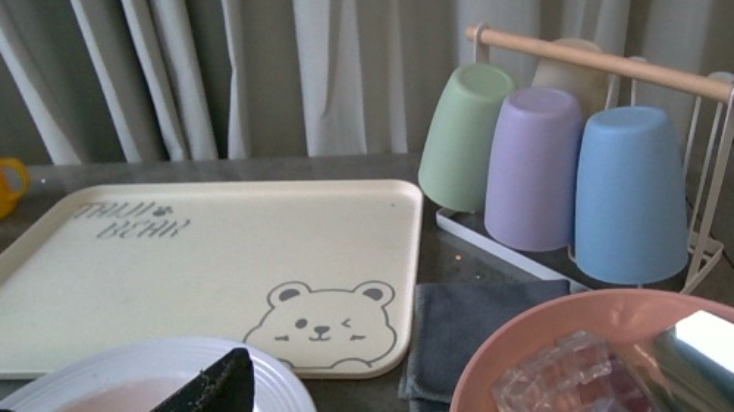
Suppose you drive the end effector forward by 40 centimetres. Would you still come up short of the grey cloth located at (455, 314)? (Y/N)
N
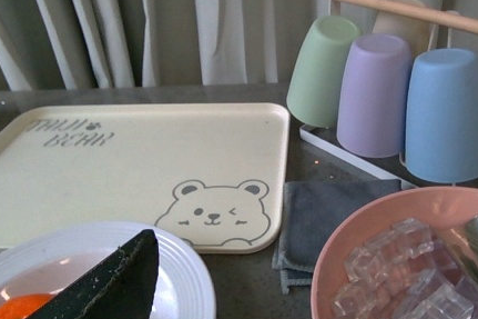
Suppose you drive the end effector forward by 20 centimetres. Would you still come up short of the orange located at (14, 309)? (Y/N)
N
